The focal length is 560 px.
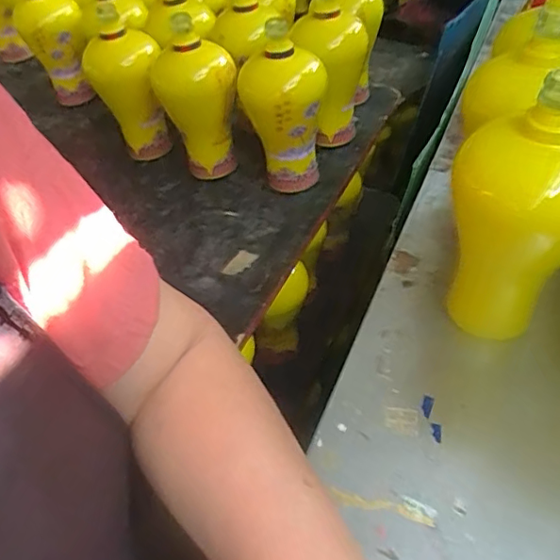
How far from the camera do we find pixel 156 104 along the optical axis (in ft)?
2.515

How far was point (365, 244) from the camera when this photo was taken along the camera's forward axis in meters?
0.956

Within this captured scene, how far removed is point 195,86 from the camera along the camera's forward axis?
2.222 ft

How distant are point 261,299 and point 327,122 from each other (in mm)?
301

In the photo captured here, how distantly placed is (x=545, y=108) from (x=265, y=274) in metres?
0.362

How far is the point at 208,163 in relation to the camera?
757 millimetres

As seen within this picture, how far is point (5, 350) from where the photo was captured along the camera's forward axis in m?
0.242

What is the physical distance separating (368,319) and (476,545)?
7.78 inches

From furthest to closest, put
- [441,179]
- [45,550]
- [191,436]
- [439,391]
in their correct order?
[441,179] > [439,391] > [191,436] > [45,550]

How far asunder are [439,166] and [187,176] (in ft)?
1.176

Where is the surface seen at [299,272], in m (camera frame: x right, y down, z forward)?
(0.026, -0.009, 0.752)

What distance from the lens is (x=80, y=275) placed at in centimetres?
27.0

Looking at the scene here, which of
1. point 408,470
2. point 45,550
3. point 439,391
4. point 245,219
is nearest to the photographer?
point 45,550

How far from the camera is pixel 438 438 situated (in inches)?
15.82

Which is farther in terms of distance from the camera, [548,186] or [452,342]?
[452,342]

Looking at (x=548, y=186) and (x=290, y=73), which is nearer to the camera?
(x=548, y=186)

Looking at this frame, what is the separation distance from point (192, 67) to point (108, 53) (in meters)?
0.138

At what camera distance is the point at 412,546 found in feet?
1.147

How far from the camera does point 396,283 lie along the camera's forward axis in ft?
1.691

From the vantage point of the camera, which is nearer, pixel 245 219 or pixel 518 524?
pixel 518 524

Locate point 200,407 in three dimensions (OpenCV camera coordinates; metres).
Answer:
(-0.043, 0.069, 0.304)

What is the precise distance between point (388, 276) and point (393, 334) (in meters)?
0.067

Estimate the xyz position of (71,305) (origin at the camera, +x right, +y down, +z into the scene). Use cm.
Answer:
(-10.1, 1.3, 27.0)
